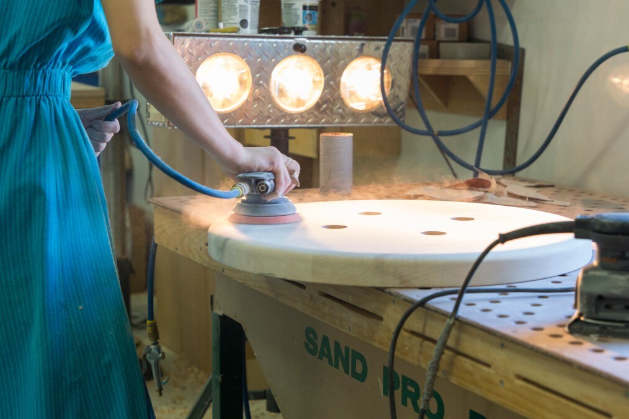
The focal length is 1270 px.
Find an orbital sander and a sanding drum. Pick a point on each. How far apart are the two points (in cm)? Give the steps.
Orbital sander: pixel (261, 201), depth ≈ 279.9 cm
Sanding drum: pixel (336, 162), depth ≈ 341.6 cm
Offset across the image ≈ 16.8 cm
Depth offset = 341.6 − 279.9 = 61.7 cm
Distance = √(offset across the image² + depth offset²) = √(16.8² + 61.7²) = 63.9 cm
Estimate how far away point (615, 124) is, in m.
3.619
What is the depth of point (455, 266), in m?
2.449
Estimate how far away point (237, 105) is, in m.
3.502
